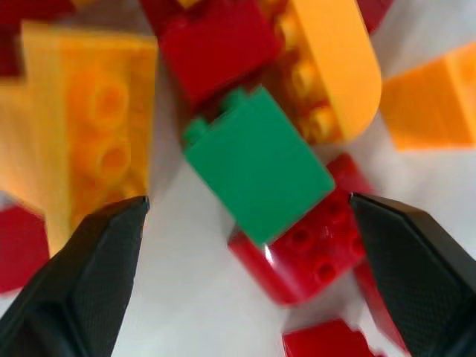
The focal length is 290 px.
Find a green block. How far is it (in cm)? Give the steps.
Pixel: (250, 156)
Edges: (220, 117), (300, 218)
Apparent size = sqrt((300 - 220)**2 + (218 - 117)**2) = 129 px
Real size ~ 3.8 cm
Distance = focal length * real size / apparent size = 290 * 3.8 / 129 = 8.5 cm
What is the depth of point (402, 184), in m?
0.125
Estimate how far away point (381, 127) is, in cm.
12.2
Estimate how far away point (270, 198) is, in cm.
8.7
